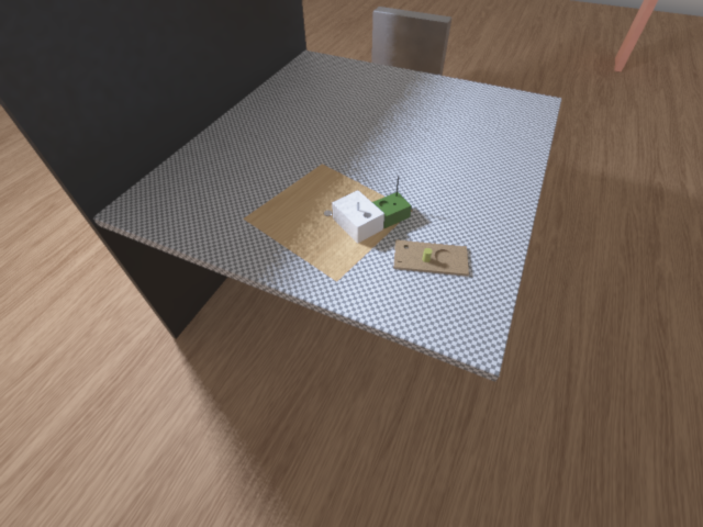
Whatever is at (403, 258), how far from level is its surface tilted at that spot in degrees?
0°
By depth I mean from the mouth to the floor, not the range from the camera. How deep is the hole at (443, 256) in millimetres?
6 mm
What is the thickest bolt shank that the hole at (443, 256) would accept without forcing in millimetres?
44 mm
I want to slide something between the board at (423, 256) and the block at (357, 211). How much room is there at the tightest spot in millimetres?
51 mm
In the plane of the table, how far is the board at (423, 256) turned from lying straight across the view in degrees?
8°
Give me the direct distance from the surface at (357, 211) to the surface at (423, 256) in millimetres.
196 mm
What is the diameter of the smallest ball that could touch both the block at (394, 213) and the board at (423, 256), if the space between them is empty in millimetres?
52 mm
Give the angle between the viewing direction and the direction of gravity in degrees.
40°
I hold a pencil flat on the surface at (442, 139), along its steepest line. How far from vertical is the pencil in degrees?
90°
